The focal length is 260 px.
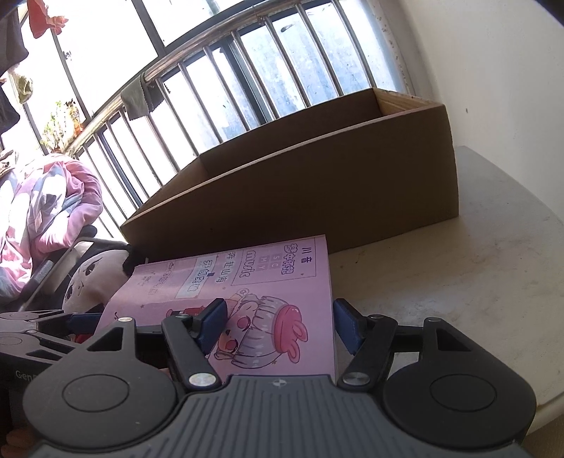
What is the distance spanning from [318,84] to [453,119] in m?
0.456

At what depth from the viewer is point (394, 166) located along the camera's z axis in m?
0.191

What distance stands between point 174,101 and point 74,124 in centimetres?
63.4

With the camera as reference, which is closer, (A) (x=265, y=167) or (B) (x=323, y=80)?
(A) (x=265, y=167)

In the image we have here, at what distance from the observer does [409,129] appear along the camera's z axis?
0.552 feet

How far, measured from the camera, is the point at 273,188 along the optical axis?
21.1 centimetres

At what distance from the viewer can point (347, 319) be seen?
3.99 inches

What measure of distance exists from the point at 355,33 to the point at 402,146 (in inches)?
29.00

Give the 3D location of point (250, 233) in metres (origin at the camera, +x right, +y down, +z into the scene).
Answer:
(-0.028, -0.005, 0.245)

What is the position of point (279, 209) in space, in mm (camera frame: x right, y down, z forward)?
(-1, -26, 226)

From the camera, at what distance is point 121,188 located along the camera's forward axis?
1.124 m

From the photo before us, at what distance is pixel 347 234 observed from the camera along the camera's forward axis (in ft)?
0.800

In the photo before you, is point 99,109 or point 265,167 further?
point 99,109

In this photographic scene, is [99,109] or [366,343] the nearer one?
[366,343]

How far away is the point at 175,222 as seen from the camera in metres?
0.239

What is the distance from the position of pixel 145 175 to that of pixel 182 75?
0.491 meters

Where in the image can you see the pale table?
[458, 275]

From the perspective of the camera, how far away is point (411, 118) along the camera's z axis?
6.40 inches
